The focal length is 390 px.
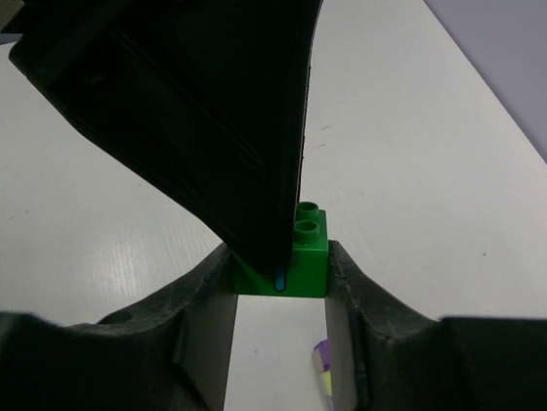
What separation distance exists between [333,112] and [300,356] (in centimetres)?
30.0

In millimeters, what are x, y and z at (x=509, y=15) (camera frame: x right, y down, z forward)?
(299, -242, 463)

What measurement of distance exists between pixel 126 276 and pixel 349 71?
384mm

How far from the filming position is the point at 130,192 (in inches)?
17.51

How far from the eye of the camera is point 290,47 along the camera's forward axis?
0.275 feet

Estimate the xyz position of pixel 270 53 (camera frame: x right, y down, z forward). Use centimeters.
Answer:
(-0.1, -3.4, 8.5)

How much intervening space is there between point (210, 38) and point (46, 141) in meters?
0.471

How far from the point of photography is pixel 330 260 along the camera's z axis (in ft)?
0.394

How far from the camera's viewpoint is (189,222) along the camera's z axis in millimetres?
428

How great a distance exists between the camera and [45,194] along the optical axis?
0.444 meters

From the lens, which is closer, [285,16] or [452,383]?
[452,383]

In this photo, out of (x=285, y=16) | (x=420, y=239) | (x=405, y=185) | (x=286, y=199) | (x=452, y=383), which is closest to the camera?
(x=452, y=383)

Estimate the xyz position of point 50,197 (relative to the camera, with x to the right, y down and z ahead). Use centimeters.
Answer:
(-25.0, -0.9, 44.2)

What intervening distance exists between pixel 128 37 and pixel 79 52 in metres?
0.010

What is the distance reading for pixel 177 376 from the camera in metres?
0.073

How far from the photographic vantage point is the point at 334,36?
555 mm

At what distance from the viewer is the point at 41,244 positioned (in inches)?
16.45

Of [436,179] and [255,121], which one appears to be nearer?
[255,121]

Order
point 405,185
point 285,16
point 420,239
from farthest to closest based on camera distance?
point 405,185
point 420,239
point 285,16

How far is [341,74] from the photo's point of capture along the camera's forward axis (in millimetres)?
523

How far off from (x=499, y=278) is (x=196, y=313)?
41.2 centimetres

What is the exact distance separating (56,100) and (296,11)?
0.056 m

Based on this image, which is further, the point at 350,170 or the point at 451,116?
the point at 451,116
